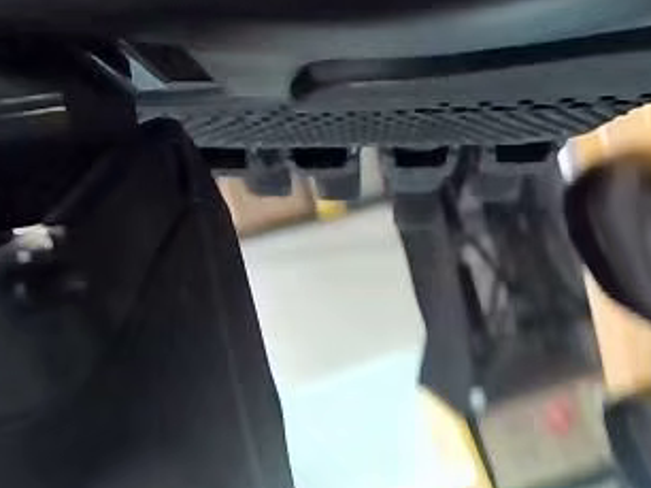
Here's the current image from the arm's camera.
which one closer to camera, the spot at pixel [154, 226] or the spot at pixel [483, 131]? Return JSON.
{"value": "spot at pixel [154, 226]"}
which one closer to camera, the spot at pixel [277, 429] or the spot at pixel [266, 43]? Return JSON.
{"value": "spot at pixel [266, 43]"}
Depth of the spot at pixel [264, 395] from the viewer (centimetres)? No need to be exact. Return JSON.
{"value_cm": 8}
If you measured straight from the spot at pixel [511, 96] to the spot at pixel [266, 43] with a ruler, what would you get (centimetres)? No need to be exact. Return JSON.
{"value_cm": 3}
